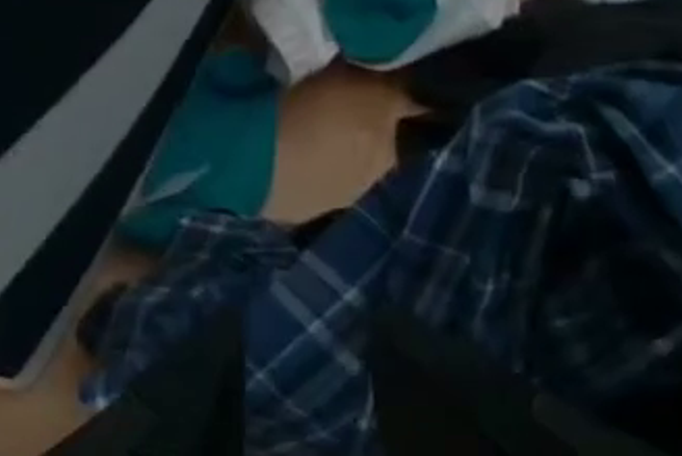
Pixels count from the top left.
Operator: how far ahead of the gripper tips is the plaid garment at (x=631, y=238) along its axis
Use a full sentence.
Robot: Ignoring sideways offset, the plaid garment is ahead of the fingertips along the gripper's axis by 8.4cm.
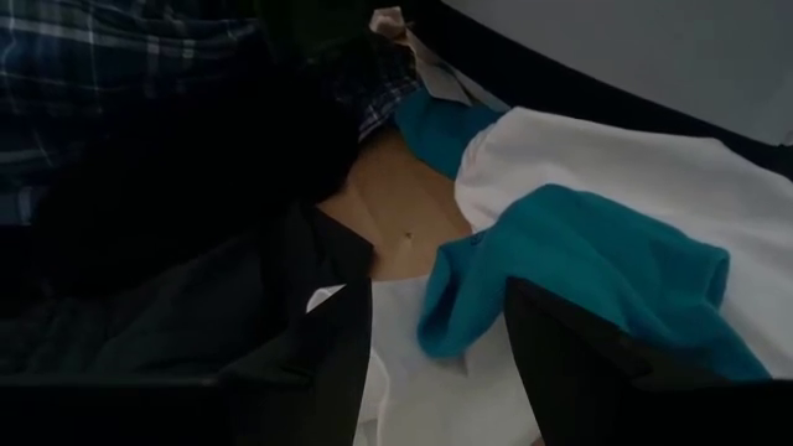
Operator: how far ahead of the gripper tips is the thin garment at (x=568, y=240) along its axis
Use a full sentence.
Robot: Ignoring sideways offset, the thin garment at (x=568, y=240) is ahead of the fingertips along the gripper's axis by 3.3cm.
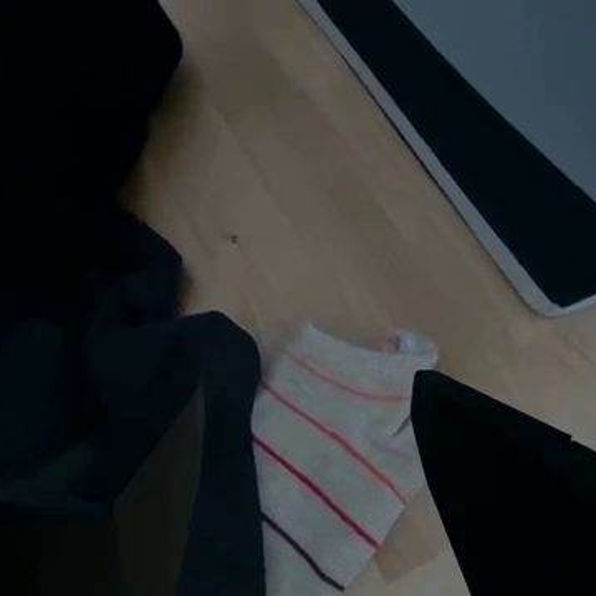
Operator: how far ahead of the gripper tips is the garment at (x=340, y=474) along its axis
Use a full sentence.
Robot: Ignoring sideways offset, the garment at (x=340, y=474) is ahead of the fingertips along the gripper's axis by 8.0cm.
